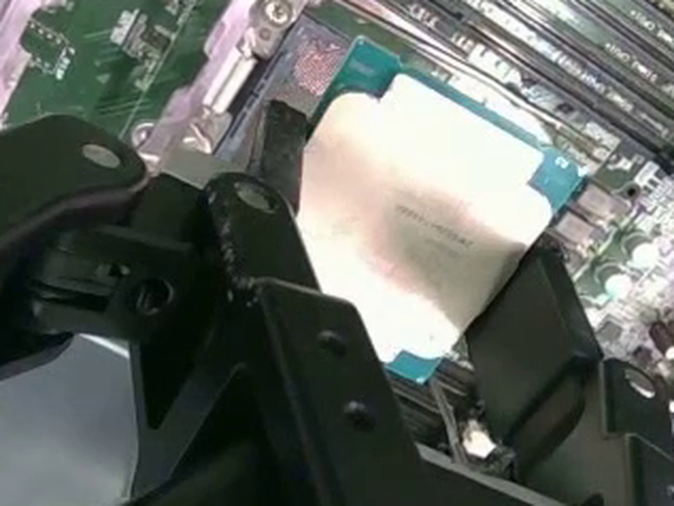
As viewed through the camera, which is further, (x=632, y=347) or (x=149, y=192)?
(x=632, y=347)

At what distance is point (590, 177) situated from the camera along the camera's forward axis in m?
0.244

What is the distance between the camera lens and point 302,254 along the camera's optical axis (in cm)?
10.6

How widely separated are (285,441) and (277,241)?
3.5 cm

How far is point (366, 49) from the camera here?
132 millimetres

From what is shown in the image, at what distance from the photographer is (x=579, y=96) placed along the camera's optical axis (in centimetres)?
23.2

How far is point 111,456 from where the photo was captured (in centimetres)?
23.0

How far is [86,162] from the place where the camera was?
10.1 cm

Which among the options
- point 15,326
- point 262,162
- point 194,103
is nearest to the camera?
point 15,326

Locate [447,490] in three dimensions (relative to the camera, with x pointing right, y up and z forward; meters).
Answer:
(0.011, -0.025, 0.087)

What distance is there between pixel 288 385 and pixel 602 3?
0.584ft

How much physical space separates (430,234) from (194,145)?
10.9cm

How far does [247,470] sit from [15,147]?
0.156ft

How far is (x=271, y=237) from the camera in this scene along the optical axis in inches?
4.17

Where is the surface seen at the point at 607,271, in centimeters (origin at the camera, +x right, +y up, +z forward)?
(8.2, -0.6, 25.5)

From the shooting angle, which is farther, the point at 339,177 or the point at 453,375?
the point at 453,375

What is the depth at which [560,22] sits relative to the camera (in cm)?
22.2
